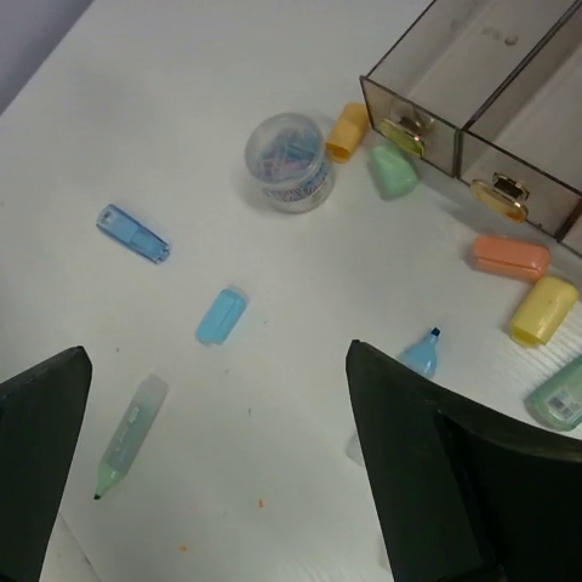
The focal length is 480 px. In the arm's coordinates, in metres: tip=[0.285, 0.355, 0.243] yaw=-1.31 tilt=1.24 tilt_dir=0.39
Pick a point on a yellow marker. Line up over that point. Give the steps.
Yellow marker: pixel (551, 300)
Going straight down, the gripper lands at: (339, 415)
Gap right in the image ≈ 0.139 m
Gap up in the image ≈ 0.061 m
Image right, in the arm's axes = (cos(yaw), sin(yaw)) = (cos(-1.31), sin(-1.31)) = (0.258, -0.966)
Image up, in the arm's axes = (-sin(yaw), cos(yaw)) = (0.966, 0.258)
Move = gap right × image right + gap up × image up = 0.139 × (0.258, -0.966) + 0.061 × (0.966, 0.258) = (0.095, -0.119) m
Goal = tip + move = (0.285, 0.355) + (0.095, -0.119) = (0.380, 0.236) m
Length of the move = √(0.095² + (-0.119)²) = 0.152 m
Lined up to begin with (within 0.02 m)? 0.152 ≥ 0.02, so no
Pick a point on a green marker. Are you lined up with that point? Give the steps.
Green marker: pixel (119, 455)
Going straight down, the gripper lands at: (339, 415)
Gap right in the image ≈ -0.177 m
Gap up in the image ≈ -0.023 m
Image right, in the arm's axes = (cos(yaw), sin(yaw)) = (cos(-1.31), sin(-1.31)) = (0.258, -0.966)
Image up, in the arm's axes = (-sin(yaw), cos(yaw)) = (0.966, 0.258)
Move = gap right × image right + gap up × image up = -0.177 × (0.258, -0.966) + (-0.023) × (0.966, 0.258) = (-0.068, 0.165) m
Goal = tip + move = (0.285, 0.355) + (-0.068, 0.165) = (0.217, 0.520) m
Length of the move = √((-0.068)² + 0.165²) = 0.178 m
Lined up (within 0.02 m)? 0.178 ≥ 0.02, so no
